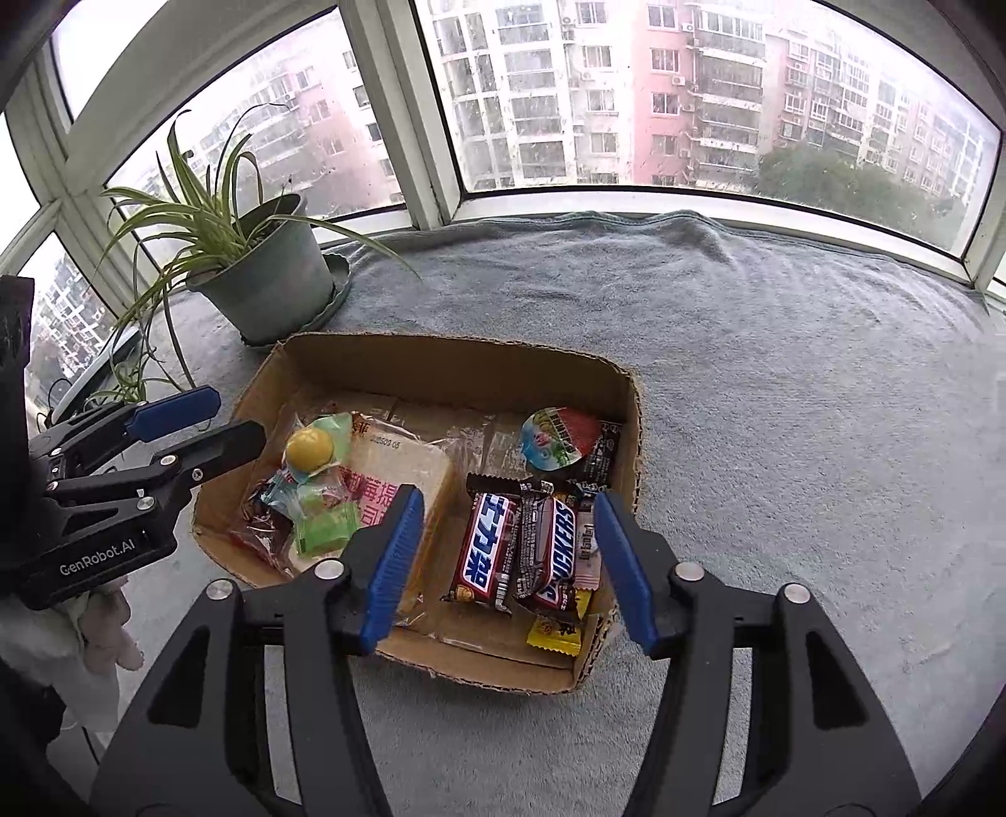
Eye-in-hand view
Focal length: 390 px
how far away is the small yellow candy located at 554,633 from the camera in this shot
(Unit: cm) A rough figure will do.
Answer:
17
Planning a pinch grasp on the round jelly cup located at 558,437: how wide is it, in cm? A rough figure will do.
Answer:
5
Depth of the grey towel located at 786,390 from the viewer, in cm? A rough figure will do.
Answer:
24
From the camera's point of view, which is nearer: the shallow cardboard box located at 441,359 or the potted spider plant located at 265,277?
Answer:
shallow cardboard box
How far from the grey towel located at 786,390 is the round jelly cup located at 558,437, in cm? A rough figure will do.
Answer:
19
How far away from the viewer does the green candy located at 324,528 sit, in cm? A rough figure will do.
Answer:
19
